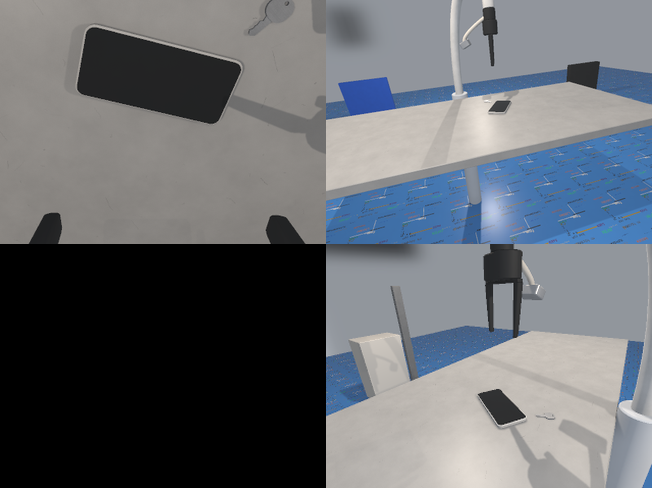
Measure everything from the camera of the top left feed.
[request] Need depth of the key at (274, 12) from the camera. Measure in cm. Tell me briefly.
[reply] Looking through the camera, the key at (274, 12) is about 25.4 cm away.
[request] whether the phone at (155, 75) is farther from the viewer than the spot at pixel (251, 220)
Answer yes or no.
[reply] no
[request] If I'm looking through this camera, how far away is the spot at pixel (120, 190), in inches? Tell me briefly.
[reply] The distance from the camera to the spot at pixel (120, 190) is 14.4 in.
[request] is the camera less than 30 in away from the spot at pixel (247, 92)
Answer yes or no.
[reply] yes
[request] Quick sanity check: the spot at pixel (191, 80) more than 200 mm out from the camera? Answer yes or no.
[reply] yes
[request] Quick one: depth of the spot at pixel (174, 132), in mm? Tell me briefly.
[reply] From where the picture was taken, the spot at pixel (174, 132) is about 323 mm away.
